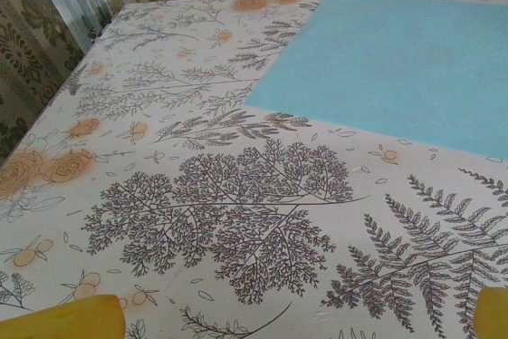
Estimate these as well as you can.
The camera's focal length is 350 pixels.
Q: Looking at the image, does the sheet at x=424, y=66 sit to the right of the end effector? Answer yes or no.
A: Yes
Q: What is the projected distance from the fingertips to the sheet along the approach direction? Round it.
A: 21 centimetres
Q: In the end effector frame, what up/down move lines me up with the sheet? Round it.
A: 3 centimetres up
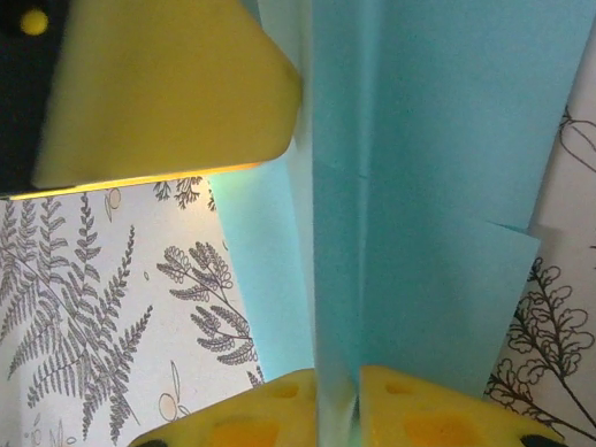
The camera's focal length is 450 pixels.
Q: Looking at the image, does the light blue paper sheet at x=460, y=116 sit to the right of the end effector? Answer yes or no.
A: Yes
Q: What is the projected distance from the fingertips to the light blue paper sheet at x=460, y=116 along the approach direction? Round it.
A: 2 centimetres
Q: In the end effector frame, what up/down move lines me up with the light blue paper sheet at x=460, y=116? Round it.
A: 5 centimetres up
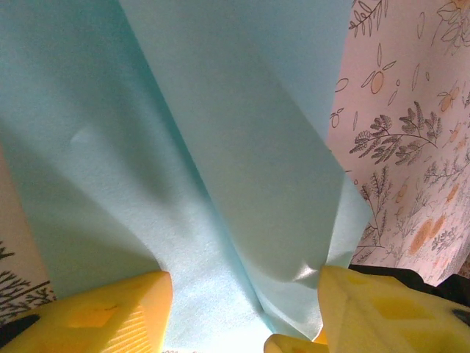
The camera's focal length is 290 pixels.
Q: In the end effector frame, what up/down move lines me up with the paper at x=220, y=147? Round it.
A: 5 centimetres up
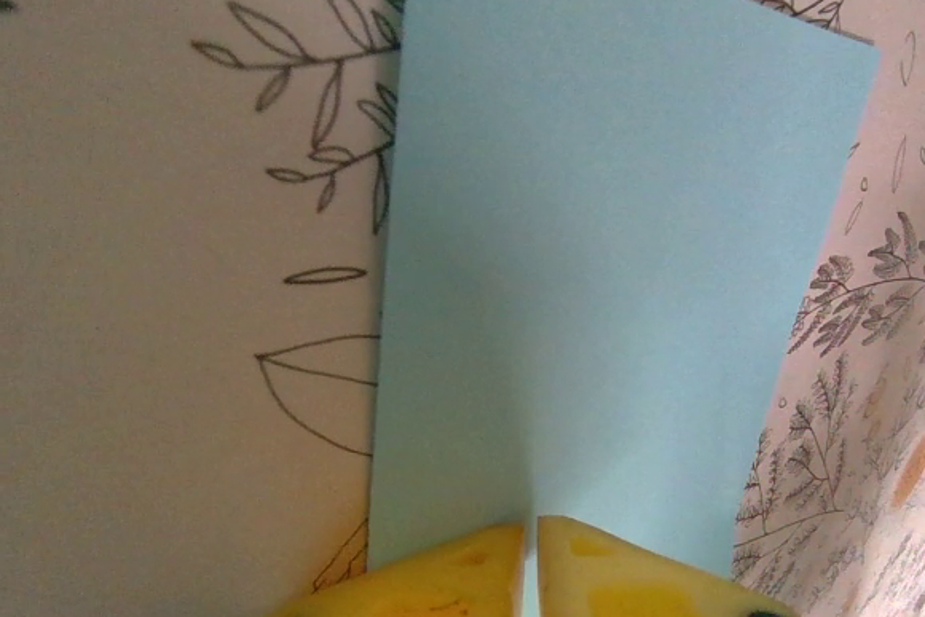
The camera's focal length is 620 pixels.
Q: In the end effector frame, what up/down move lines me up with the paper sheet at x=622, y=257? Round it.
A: 4 centimetres up
